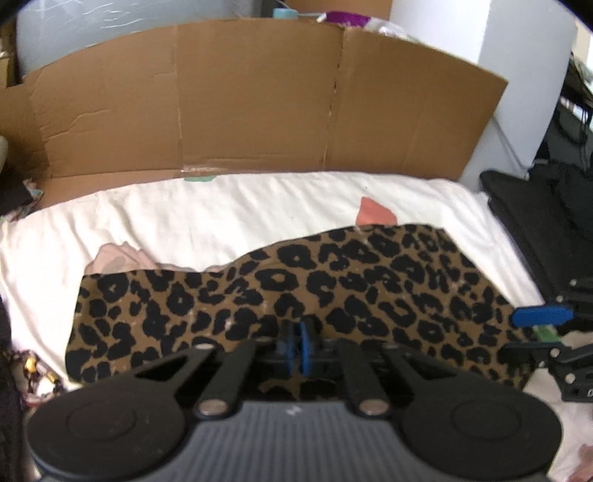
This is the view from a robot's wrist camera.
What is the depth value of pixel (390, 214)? ~28.0 centimetres
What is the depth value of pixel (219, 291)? ~17.4 centimetres
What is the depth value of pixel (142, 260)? ~20.1 centimetres
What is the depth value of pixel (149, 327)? ~15.2 centimetres
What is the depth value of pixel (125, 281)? ~17.1 centimetres
